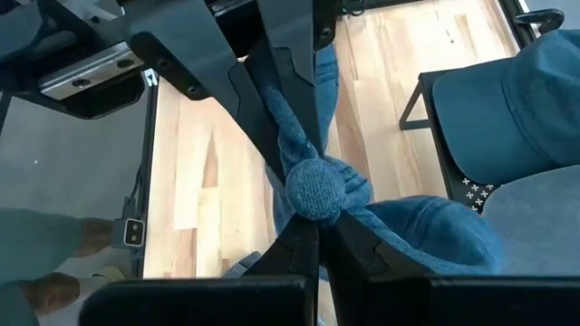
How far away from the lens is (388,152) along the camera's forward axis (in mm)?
520

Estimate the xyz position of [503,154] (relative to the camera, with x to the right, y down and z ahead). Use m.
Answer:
(0.224, -0.009, 0.312)

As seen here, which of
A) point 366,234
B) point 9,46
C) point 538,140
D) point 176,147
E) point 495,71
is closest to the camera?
point 366,234

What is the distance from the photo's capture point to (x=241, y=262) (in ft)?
1.545

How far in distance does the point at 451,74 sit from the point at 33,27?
0.392m

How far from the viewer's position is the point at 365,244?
71 millimetres

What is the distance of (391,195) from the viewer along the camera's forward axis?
494 millimetres

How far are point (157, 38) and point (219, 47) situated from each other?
0.070ft

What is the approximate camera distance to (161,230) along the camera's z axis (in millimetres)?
523

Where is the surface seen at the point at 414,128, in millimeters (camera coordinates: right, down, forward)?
(216, -63, 529)

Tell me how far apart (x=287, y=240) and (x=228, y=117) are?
0.544m

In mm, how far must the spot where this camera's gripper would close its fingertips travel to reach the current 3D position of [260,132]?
38

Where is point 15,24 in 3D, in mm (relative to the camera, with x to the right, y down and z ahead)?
(-101, -50, 105)

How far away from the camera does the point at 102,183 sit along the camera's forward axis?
4.979ft

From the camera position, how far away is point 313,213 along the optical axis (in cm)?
8.4

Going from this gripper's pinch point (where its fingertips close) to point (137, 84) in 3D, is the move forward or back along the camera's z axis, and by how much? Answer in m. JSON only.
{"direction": "forward", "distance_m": 0.030}

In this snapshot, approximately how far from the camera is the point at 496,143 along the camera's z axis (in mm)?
314

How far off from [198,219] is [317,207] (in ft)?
1.581

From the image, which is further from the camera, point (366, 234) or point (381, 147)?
point (381, 147)

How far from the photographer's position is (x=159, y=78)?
0.648 metres

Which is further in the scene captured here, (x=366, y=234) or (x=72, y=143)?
(x=72, y=143)

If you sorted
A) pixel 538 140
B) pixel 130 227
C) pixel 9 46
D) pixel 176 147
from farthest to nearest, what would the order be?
pixel 176 147 > pixel 130 227 > pixel 538 140 > pixel 9 46

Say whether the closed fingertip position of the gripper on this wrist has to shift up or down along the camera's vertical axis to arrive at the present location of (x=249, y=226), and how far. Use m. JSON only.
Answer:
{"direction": "down", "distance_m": 0.092}

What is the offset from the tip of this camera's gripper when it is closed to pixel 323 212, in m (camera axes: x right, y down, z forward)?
(-0.003, -0.004, -0.025)

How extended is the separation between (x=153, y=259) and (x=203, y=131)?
25.2 centimetres

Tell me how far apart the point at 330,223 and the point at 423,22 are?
660mm
